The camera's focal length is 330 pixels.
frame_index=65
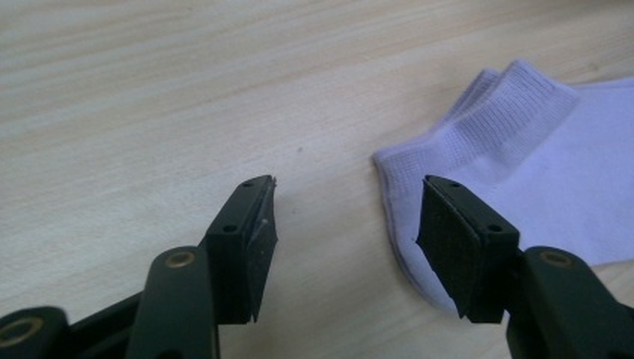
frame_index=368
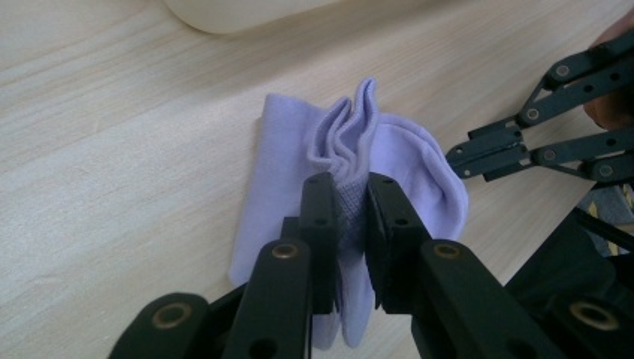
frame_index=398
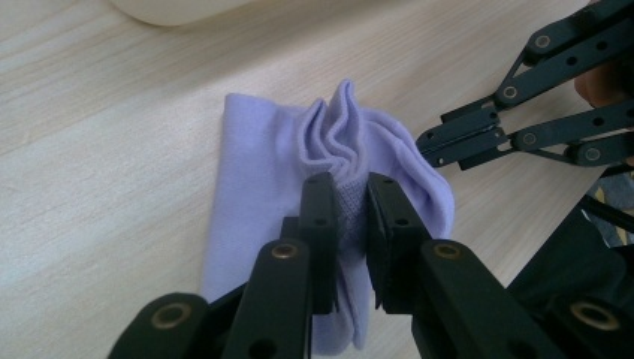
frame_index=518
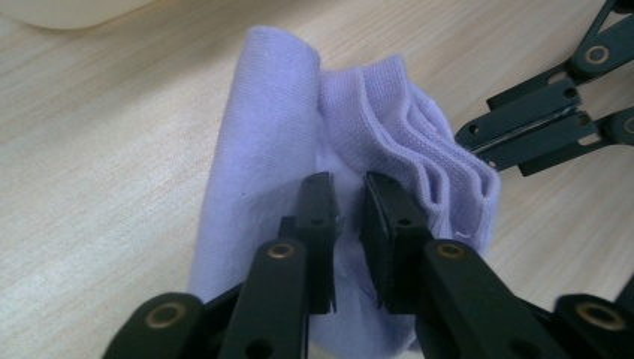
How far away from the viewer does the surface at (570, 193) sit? 15.0 cm
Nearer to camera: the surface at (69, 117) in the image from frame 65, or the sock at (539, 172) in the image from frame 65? the surface at (69, 117) in the image from frame 65
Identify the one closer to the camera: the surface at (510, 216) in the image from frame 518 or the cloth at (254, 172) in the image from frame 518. the cloth at (254, 172) in the image from frame 518
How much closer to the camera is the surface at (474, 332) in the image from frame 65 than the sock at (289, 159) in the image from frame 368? 3.2 cm
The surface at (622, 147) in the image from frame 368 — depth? 14.2 cm
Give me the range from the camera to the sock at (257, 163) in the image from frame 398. 13.5 cm
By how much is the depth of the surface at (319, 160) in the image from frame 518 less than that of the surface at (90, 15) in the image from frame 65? 2.4 cm
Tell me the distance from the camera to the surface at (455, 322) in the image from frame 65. 12.8 cm
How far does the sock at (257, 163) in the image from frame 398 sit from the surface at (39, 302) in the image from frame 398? 9.3 cm
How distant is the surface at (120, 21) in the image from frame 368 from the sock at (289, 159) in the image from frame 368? 9.9 cm
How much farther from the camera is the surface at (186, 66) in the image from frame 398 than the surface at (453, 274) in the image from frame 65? 6.6 cm
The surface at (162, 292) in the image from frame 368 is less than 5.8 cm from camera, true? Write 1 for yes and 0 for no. 0
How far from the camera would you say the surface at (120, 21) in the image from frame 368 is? 14.6 cm
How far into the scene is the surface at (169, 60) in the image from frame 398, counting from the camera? 14.3 cm
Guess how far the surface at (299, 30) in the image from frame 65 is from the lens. 14.2 cm
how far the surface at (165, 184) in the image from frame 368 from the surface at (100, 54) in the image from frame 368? 6.3 cm
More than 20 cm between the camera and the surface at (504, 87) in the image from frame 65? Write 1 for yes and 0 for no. 0
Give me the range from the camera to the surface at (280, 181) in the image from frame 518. 8.8 cm
